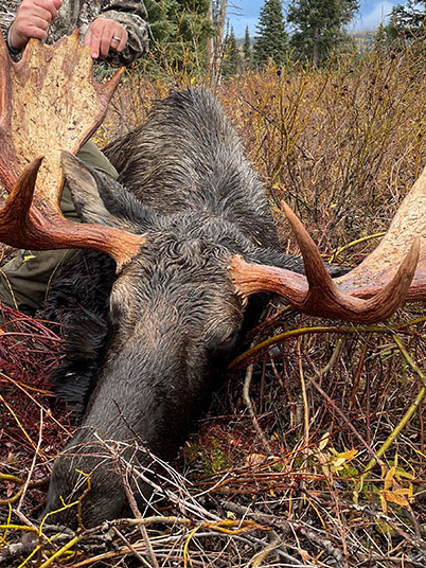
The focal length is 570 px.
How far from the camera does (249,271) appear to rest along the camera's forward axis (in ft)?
8.43

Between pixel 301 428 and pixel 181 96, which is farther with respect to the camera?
pixel 181 96

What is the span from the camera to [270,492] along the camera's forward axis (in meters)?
2.11

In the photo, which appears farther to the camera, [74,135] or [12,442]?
[74,135]

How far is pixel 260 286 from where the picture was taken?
2553 mm

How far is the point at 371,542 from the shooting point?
1.82m

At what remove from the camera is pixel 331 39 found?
38602 mm

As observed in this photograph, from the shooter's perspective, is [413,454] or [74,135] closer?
[413,454]

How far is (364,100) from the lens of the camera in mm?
5512

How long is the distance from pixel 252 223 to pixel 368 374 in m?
1.16

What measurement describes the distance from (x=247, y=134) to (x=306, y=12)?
3992 centimetres

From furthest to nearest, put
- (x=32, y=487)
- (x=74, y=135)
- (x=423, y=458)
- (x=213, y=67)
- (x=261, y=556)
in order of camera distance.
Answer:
(x=213, y=67) > (x=74, y=135) > (x=423, y=458) > (x=32, y=487) > (x=261, y=556)

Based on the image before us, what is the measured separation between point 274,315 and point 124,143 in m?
2.40

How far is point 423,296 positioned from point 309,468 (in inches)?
32.3

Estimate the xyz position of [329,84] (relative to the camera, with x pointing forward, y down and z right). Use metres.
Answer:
(7.14, -2.58, 1.50)

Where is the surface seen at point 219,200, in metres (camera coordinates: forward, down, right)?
(3.38, -0.50, 0.04)

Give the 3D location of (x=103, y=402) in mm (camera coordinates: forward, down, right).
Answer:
(2165, 428, -406)

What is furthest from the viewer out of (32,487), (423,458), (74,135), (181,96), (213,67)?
(213,67)

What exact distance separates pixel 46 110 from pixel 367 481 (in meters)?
2.53

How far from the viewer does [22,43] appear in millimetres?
3352

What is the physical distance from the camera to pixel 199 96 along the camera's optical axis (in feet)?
13.6

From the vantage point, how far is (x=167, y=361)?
2298 millimetres

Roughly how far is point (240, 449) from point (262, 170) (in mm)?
3079
